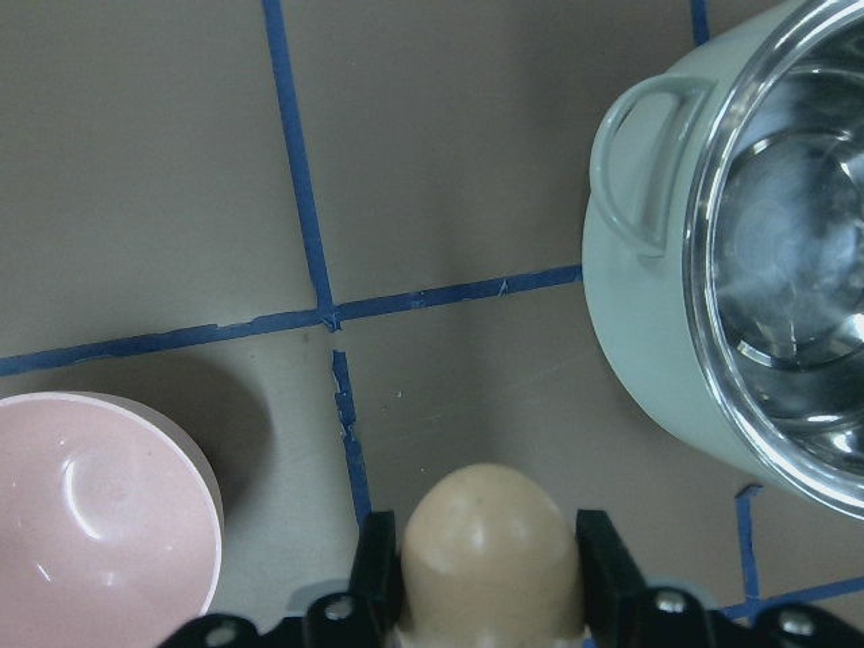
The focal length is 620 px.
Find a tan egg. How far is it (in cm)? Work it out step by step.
Location: (490, 559)
Endpoints: (401, 556), (577, 556)
Size in pixels = 577 - 401 = 176 px
Physical size ~ 3.9 cm
Depth = focal length * physical size / size in pixels = 620 * 3.9 / 176 = 13.7 cm
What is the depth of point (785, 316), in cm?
34.4
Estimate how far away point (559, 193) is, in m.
0.367
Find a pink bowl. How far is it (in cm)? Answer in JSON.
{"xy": [112, 502], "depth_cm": 35.2}
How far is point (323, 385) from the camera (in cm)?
36.5
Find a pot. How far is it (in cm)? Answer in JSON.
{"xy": [731, 357], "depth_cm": 25.5}
